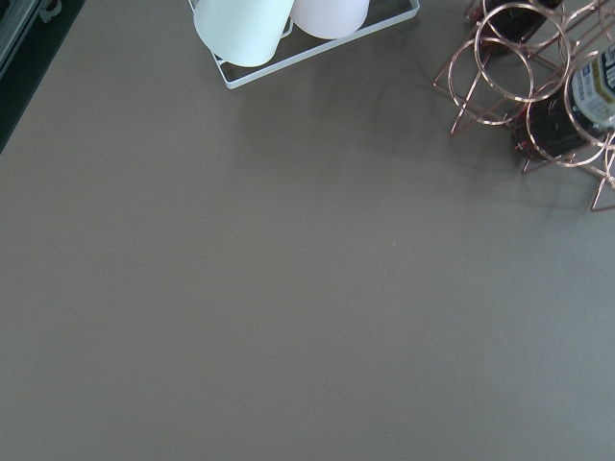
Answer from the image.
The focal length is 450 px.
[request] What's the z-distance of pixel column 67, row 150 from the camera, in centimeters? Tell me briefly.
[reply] Measured from the camera, pixel column 67, row 150 is 45.2cm away.
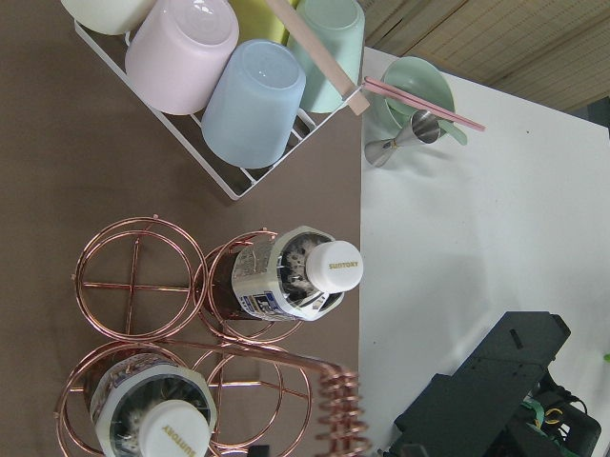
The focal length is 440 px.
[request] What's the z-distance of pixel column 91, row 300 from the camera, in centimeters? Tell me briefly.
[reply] Measured from the camera, pixel column 91, row 300 is 39.2cm away.
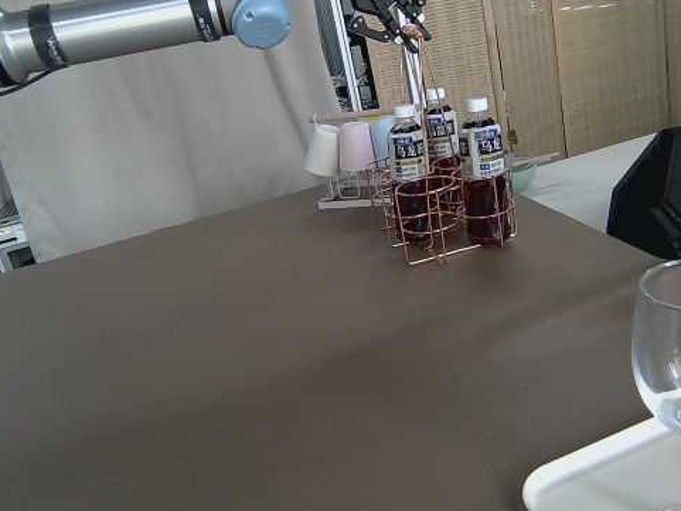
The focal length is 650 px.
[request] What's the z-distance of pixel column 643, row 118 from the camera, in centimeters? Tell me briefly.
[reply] Measured from the camera, pixel column 643, row 118 is 228.8cm away.
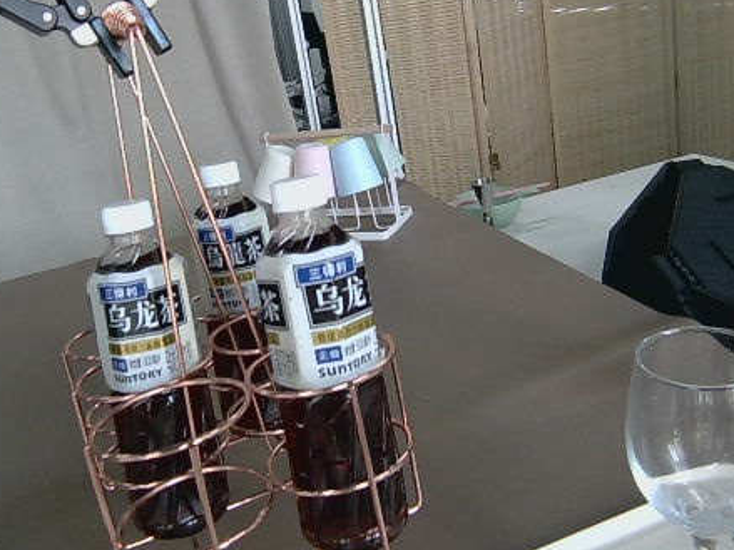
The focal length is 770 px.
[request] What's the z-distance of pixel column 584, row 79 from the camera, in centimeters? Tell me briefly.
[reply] Measured from the camera, pixel column 584, row 79 is 230.8cm away.
